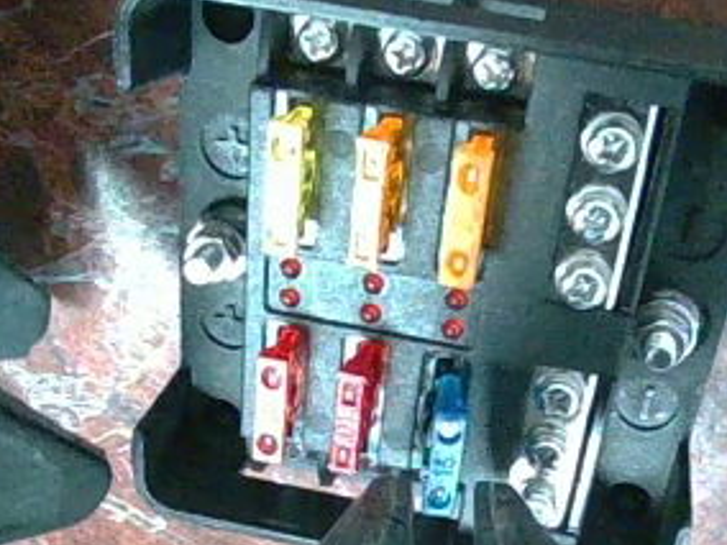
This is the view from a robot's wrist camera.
Operator: When you look at this photo, can you tell me which of the two, point (710, 449) or point (354, 520), is positioned farther away from the camera that took it?
Robot: point (710, 449)
Operator: What depth would a depth sensor at the camera report for point (725, 165) in cm?
Robot: approximately 13.8 centimeters
Operator: Which one is closer to the lens, point (80, 111) or point (531, 290), in this image?
Robot: point (531, 290)
